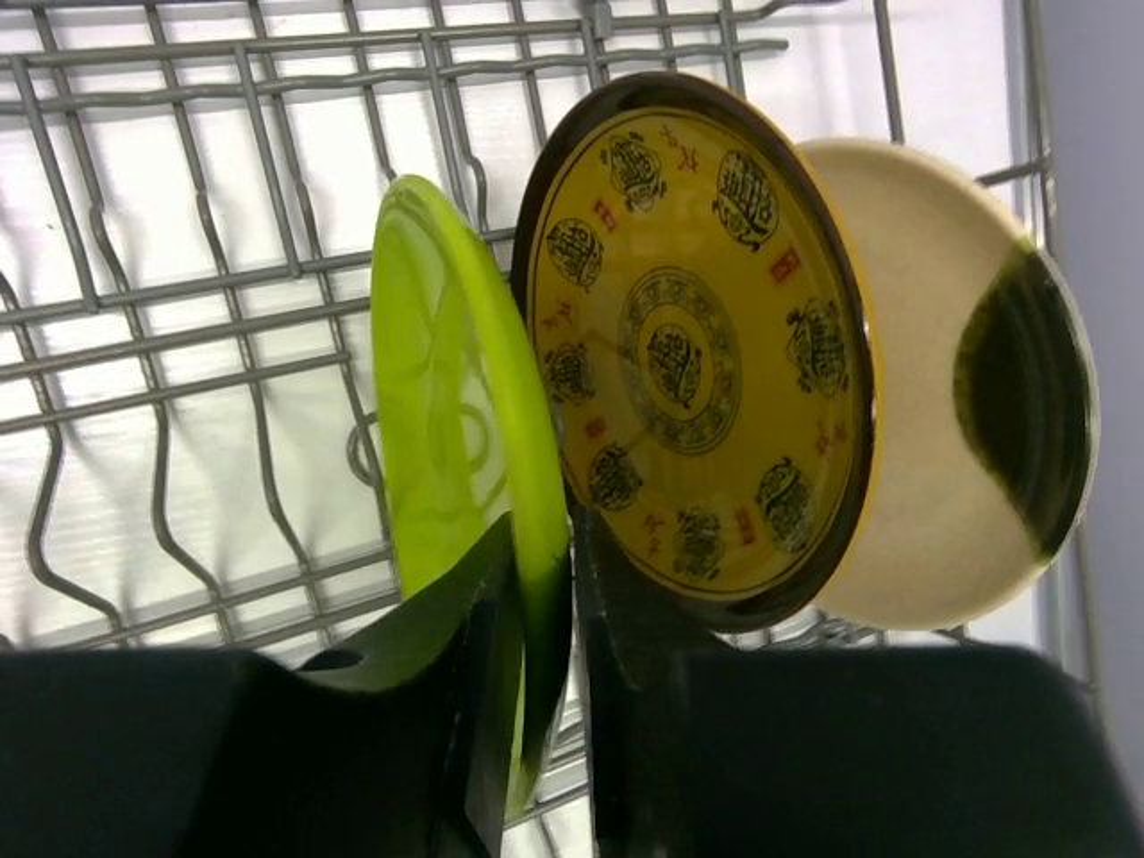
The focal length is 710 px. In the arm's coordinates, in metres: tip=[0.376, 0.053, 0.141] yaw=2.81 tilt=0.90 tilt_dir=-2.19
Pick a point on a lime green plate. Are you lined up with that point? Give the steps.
Lime green plate: at (471, 456)
Where the gripper would land if it went straight down: (494, 498)
Gap right in the picture ≈ -0.005 m
Gap up in the picture ≈ 0.012 m
Picture right, in the arm's axes = (cos(yaw), sin(yaw)) = (cos(2.81), sin(2.81)) = (-0.946, 0.326)
Picture up, in the arm's axes = (-sin(yaw), cos(yaw)) = (-0.326, -0.946)
Move = gap right × picture right + gap up × picture up = -0.005 × (-0.946, 0.326) + 0.012 × (-0.326, -0.946) = (0.001, -0.013) m
Target = tip + move = (0.376, 0.053) + (0.001, -0.013) = (0.377, 0.040) m
Length of the move = √(0.001² + (-0.013)²) = 0.013 m
Lined up (within 0.02 m)? 0.013 < 0.02, so yes
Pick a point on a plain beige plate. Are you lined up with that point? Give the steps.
Plain beige plate: at (987, 397)
Where the gripper would land if it went straight down: (494, 498)
Gap right in the picture ≈ 0.119 m
Gap up in the picture ≈ 0.026 m
Picture right, in the arm's axes = (cos(yaw), sin(yaw)) = (cos(2.81), sin(2.81)) = (-0.946, 0.326)
Picture up, in the arm's axes = (-sin(yaw), cos(yaw)) = (-0.326, -0.946)
Move = gap right × picture right + gap up × picture up = 0.119 × (-0.946, 0.326) + 0.026 × (-0.326, -0.946) = (-0.121, 0.014) m
Target = tip + move = (0.376, 0.053) + (-0.121, 0.014) = (0.255, 0.067) m
Length of the move = √((-0.121)² + 0.014²) = 0.122 m
Lined up (within 0.02 m)? 0.122 ≥ 0.02, so no
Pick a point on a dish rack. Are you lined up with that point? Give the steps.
Dish rack: at (201, 156)
Where the gripper would land if it went straight down: (494, 498)
Gap right in the picture ≈ -0.081 m
Gap up in the picture ≈ 0.105 m
Picture right, in the arm's axes = (cos(yaw), sin(yaw)) = (cos(2.81), sin(2.81)) = (-0.946, 0.326)
Picture up, in the arm's axes = (-sin(yaw), cos(yaw)) = (-0.326, -0.946)
Move = gap right × picture right + gap up × picture up = -0.081 × (-0.946, 0.326) + 0.105 × (-0.326, -0.946) = (0.042, -0.126) m
Target = tip + move = (0.376, 0.053) + (0.042, -0.126) = (0.418, -0.073) m
Length of the move = √(0.042² + (-0.126)²) = 0.133 m
Lined up (within 0.02 m)? 0.133 ≥ 0.02, so no
